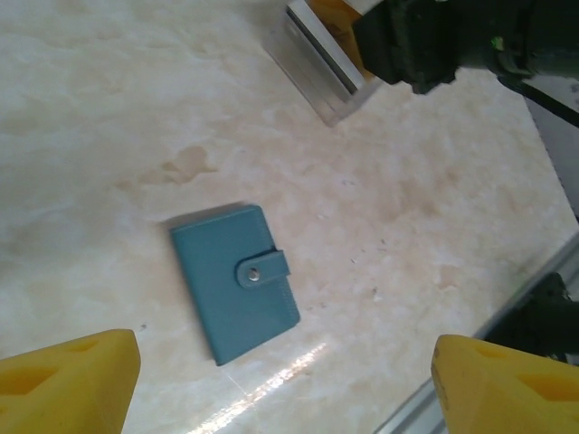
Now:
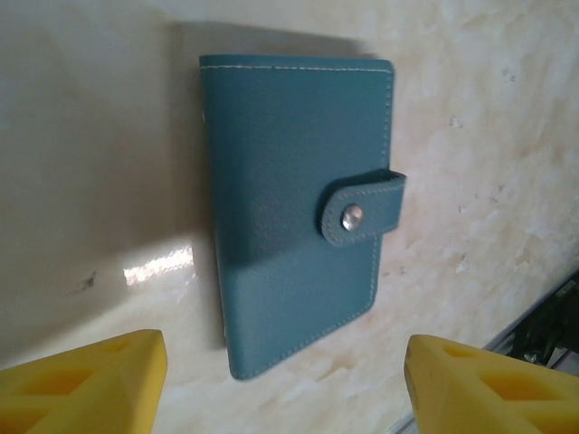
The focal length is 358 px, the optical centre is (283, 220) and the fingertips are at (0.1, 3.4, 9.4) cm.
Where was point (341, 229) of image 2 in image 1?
[249, 280]
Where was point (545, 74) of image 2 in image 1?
[379, 173]
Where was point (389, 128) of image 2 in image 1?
[267, 231]
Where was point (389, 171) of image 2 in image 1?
[274, 250]
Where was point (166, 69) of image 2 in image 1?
[158, 238]
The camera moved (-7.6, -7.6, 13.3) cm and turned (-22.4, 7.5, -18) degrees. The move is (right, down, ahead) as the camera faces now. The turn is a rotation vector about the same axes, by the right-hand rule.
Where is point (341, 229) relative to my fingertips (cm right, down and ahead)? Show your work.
Same point in image 1: (249, 280)
Lens distortion: small
Corrected for the turn = (249, 280) rotated by (22.4, -7.5, 18) degrees = (205, 118)
Disparity in x = 205 - 341 = -136 px
Pixels from centre = 205 - 283 = -78 px
Depth = (focal length × move right - pixels from centre × move ahead) / disparity = (358 × (-7.6) - (-78) × 13.3) / (-136) = (-2720.8 - (-1037.4)) / (-136) = -1683.4 / (-136) = 12.4 cm
Right of the camera = (x - centre x) × depth / focal length = (341 - 283) × 12.4 / 358 = 2.0 cm
Down from the camera = (y - centre y) × depth / focal length = (229 - 220) × 12.4 / 358 = 0.3 cm
Offset = (right, down, depth) - fingertips = (2.0, 0.3, 12.4) - (0.1, 3.4, 9.4) = (1.9, -3.1, 3.0) cm
Between the fingers? no
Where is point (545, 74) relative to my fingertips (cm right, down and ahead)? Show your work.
Same point in image 1: (379, 173)
Lens distortion: small
Corrected for the turn = (379, 173) rotated by (22.4, -7.5, 18) degrees = (373, 51)
Disparity in x = 373 - 545 = -172 px
Pixels from centre = 373 - 283 = 90 px
Depth = (focal length × move right - pixels from centre × move ahead) / disparity = (358 × (-7.6) - 90 × 13.3) / (-172) = (-2720.8 - 1197) / (-172) = -3917.8 / (-172) = 22.8 cm
Right of the camera ≈ 17.0 cm
Down from the camera ≈ -9.4 cm
Offset = (right, down, depth) - fingertips = (17.0, -9.4, 22.8) - (0.1, 3.4, 9.4) = (16.9, -12.8, 13.4) cm
Between the fingers? no
